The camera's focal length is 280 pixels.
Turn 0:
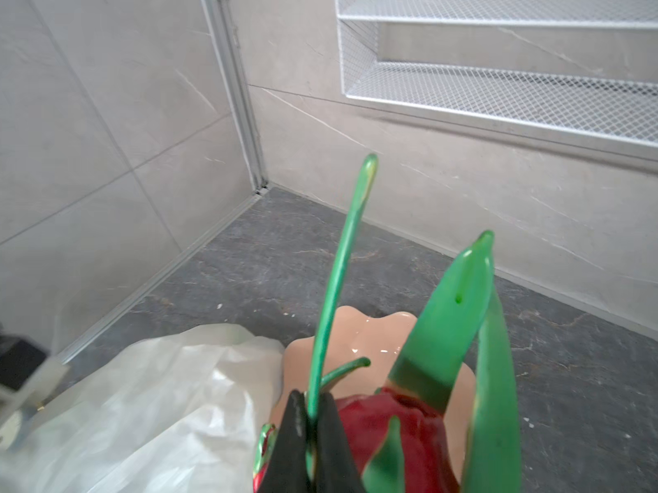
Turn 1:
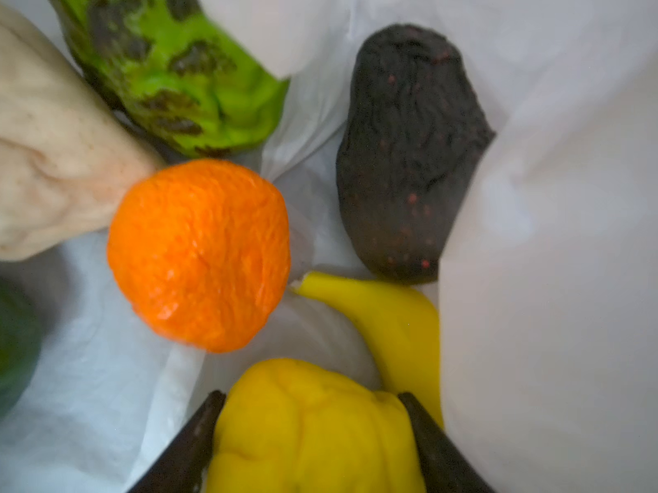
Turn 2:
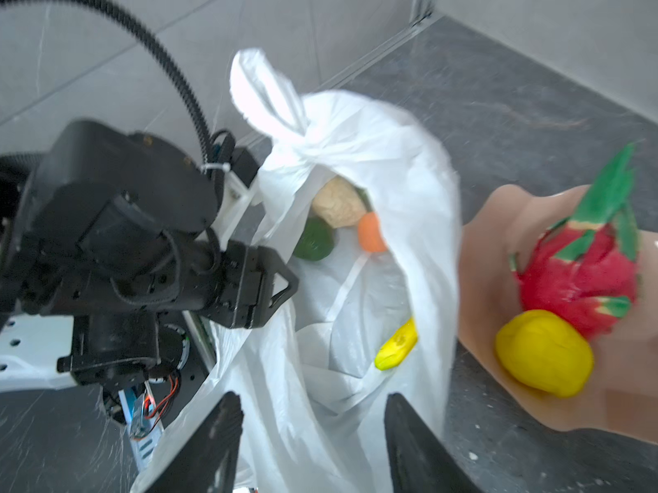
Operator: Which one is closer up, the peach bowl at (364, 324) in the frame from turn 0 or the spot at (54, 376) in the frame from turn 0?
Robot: the spot at (54, 376) in the frame from turn 0
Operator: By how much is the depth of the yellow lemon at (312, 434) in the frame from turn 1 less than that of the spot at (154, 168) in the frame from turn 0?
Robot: 490 mm
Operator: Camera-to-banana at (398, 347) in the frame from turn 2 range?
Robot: 325 mm
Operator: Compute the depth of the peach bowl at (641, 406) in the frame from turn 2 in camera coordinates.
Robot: 281 mm
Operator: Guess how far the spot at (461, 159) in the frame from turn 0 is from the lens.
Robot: 462 mm
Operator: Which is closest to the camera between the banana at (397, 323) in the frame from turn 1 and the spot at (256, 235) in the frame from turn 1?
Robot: the spot at (256, 235) in the frame from turn 1
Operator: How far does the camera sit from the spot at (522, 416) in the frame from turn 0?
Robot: 375 mm
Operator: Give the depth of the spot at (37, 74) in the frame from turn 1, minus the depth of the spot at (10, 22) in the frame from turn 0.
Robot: -287 mm
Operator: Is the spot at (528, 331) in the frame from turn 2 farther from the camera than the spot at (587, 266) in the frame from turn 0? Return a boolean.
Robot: false
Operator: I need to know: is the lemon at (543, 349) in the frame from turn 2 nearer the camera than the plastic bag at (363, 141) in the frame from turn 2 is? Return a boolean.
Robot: false
